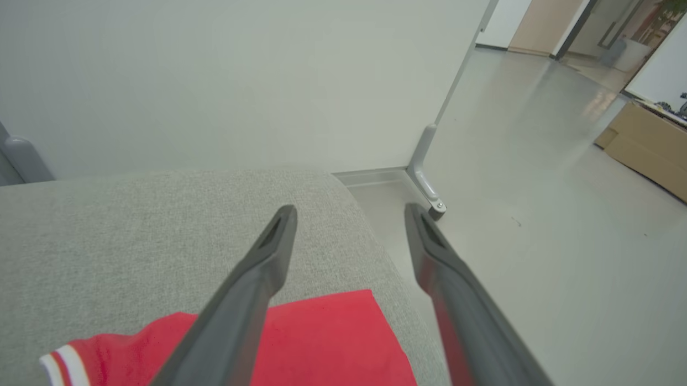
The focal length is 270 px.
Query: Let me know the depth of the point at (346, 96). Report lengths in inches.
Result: Approx. 24.6 inches
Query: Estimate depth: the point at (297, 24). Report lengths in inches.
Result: Approx. 19.1 inches
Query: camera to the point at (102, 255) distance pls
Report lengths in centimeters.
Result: Approx. 22.1 centimeters
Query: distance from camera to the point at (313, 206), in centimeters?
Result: Approx. 32.7 centimeters
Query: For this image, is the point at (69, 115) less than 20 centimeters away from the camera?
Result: No
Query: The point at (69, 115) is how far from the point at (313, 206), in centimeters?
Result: Approx. 50.4 centimeters
